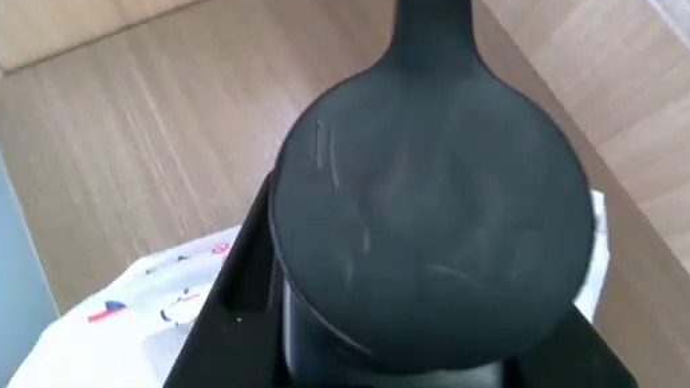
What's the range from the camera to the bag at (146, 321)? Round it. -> about 0.21 meters
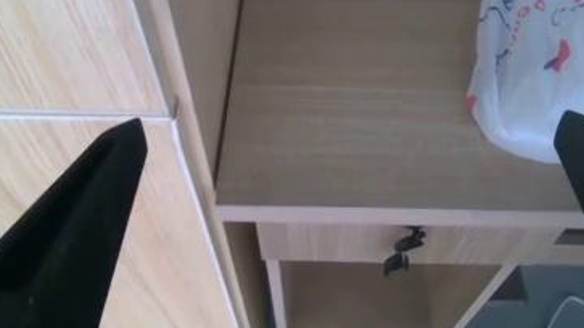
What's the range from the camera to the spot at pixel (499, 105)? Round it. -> about 0.44 meters
